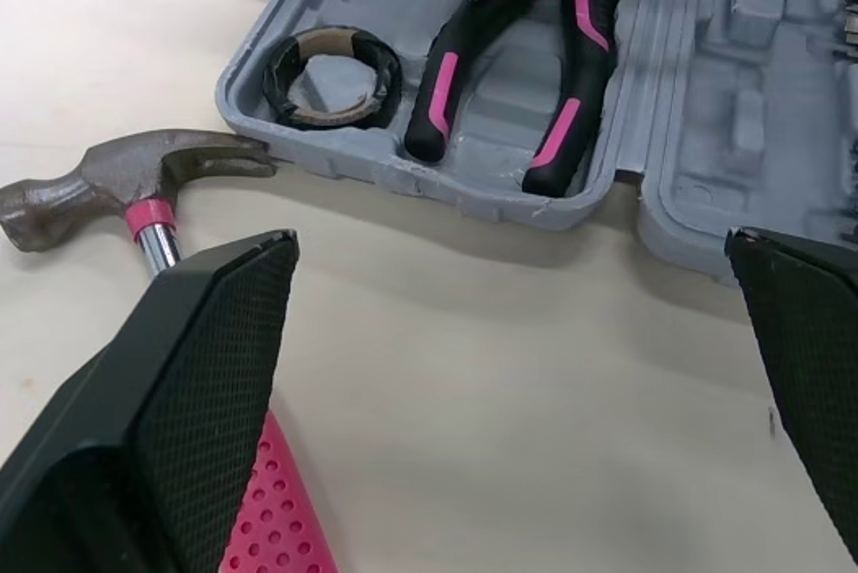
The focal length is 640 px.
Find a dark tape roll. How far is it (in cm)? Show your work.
Position in the image: (287, 61)
Endpoints: (263, 78), (400, 78)
Size in the image = 400 − 263 = 137 px
Physical size ≈ 4.3 cm
Depth = focal length × physical size ÷ size in the image = 640 × 4.3 ÷ 137 = 20.1 cm
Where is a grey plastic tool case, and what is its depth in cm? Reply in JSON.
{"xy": [736, 113], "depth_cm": 19.7}
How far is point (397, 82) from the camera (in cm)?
20.3
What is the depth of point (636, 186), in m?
0.190
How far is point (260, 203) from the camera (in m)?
0.190
